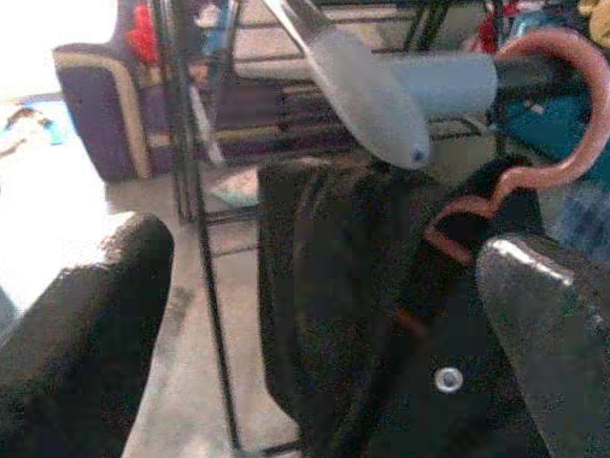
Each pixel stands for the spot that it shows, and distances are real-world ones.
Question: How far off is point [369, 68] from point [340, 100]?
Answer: 15 millimeters

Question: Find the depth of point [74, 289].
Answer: 69 millimeters

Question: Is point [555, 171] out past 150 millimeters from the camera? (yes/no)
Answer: Yes

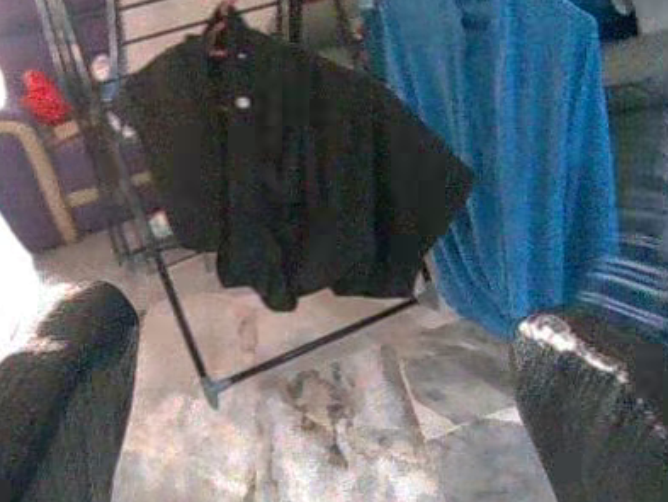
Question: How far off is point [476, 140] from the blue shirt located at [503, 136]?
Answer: 64 millimeters

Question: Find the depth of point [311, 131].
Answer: 855 millimeters

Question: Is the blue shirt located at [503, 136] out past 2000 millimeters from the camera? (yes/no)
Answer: No

